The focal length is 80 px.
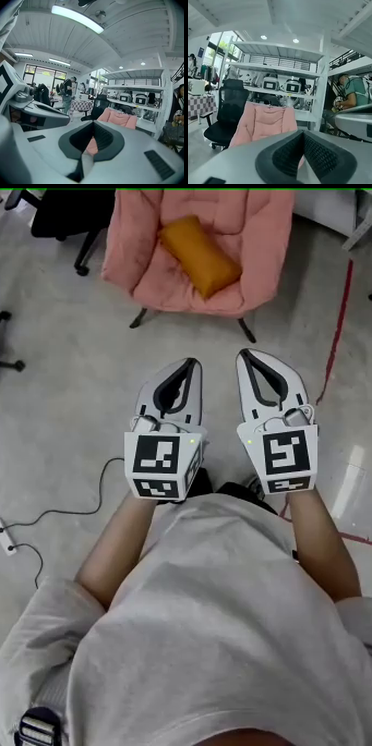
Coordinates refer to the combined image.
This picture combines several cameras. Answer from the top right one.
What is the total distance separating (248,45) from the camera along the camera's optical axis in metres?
1.55

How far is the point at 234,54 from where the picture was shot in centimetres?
521.4

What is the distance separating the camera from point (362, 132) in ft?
0.18

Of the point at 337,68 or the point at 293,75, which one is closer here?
the point at 293,75

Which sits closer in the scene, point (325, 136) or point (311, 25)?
point (325, 136)

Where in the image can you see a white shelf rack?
(284, 73)

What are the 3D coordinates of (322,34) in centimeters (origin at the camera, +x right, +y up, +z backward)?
(102.4, 154.3, -170.2)

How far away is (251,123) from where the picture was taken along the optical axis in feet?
3.07

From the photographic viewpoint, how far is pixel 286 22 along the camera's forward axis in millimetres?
1812

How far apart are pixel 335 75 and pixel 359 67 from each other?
206.6 cm

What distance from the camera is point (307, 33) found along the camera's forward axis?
1.82 metres

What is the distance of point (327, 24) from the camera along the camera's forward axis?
1.50 meters

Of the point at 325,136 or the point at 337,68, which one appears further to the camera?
the point at 337,68

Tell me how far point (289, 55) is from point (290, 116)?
1.37 metres

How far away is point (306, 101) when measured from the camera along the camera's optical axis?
169.88 inches

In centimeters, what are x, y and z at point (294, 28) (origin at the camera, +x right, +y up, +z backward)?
(29.3, 166.1, -184.2)

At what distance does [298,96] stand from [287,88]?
10.83 inches

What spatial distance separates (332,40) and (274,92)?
80.09 inches
